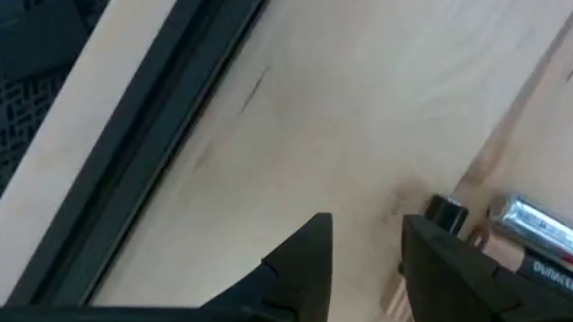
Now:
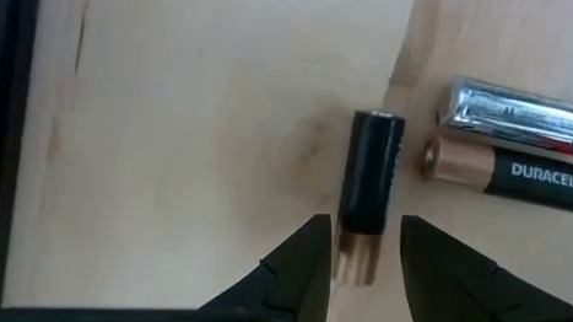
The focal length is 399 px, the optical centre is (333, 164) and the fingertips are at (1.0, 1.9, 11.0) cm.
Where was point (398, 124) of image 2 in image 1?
[464, 212]
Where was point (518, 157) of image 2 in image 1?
[539, 258]
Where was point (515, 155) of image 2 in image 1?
[538, 256]
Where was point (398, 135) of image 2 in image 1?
[462, 220]
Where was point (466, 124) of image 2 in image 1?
[509, 225]
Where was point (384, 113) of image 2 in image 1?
[456, 202]
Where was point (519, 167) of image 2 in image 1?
[539, 266]
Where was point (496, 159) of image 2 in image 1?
[525, 255]
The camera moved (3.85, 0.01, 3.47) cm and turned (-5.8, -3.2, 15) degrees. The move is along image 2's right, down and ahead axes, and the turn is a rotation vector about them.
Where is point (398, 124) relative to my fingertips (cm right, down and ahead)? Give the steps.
In image 1: (464, 212)
Lens distortion: small
With the camera's turn undone = (464, 212) rotated by (5.8, 3.2, -15) degrees = (491, 133)
Parallax in x = 491 - 398 = 93 px
Pixels from centre = 491 - 333 = 158 px
Depth = (focal length * move right - pixels from centre * move ahead) / parallax = (399 * 3.85 - 158 * 3.47) / 93 = (1536.15 - 548.26) / 93 = 987.89 / 93 = 10.6 cm
Right of the camera = (x - centre x) * depth / focal length = (398 - 333) * 10.6 / 399 = 1.7 cm
Down from the camera = (y - centre y) * depth / focal length = (124 - 164) * 10.6 / 399 = -1.1 cm
Offset = (right, down, depth) - fingertips = (1.7, -1.1, 10.6) - (1.0, 1.9, 11.0) = (0.7, -3.0, -0.4) cm
Between the fingers? no
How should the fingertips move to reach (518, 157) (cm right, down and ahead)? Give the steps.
In image 1: (539, 258)
Lens distortion: small
With the camera's turn undone = (539, 258) rotated by (5.8, 3.2, -15) degrees = (578, 159)
Parallax in x = 578 - 518 = 60 px
Pixels from centre = 578 - 333 = 245 px
Depth = (focal length * move right - pixels from centre * move ahead) / parallax = (399 * 3.85 - 245 * 3.47) / 60 = (1536.15 - 850.15) / 60 = 686 / 60 = 11.4 cm
Right of the camera = (x - centre x) * depth / focal length = (518 - 333) * 11.4 / 399 = 5.3 cm
Down from the camera = (y - centre y) * depth / focal length = (157 - 164) * 11.4 / 399 = -0.2 cm
Offset = (right, down, depth) - fingertips = (5.3, -0.2, 11.4) - (1.0, 1.9, 11.0) = (4.3, -2.1, 0.4) cm
Between the fingers? maybe
